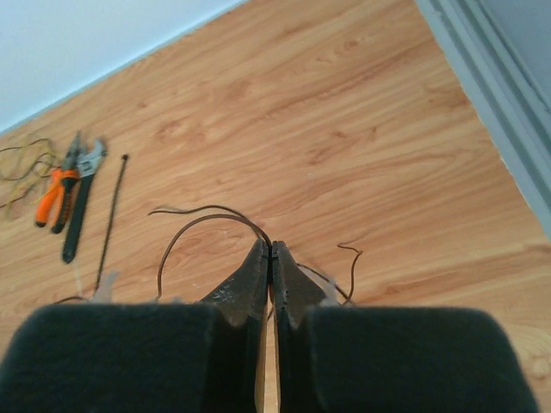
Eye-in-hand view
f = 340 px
Input: Report the point-to-point distance between the spot at pixel (347, 63) and the spot at pixel (339, 187). [centimetres] Roughly is fine.
Output: Best guess: 16cm.
Input: What's the camera depth reading for the spot at pixel (272, 250) (centimetres)? Roughly is fine.
Output: I'd estimate 13cm.
Input: How far away does the spot at pixel (48, 13) sit from the point where this was shot (centimetres)? Roughly is fine.
Output: The spot at pixel (48, 13) sits about 46cm away.
Input: distance from the spot at pixel (520, 349) to the spot at pixel (48, 13) (centimetres)? Roughly is fine.
Output: I get 68cm.
Input: How far does the spot at pixel (347, 63) lie from the point of view of this shot (centimetres)? Roughly is fine.
Output: It's about 41cm away.
Input: Give me the range from the camera to the spot at pixel (334, 46). [centimetres] Roughly is fine.
Output: Estimated at 43cm.
Input: What is the depth value of the spot at pixel (520, 349) (centimetres)? Roughly is fine.
Output: Close to 29cm.
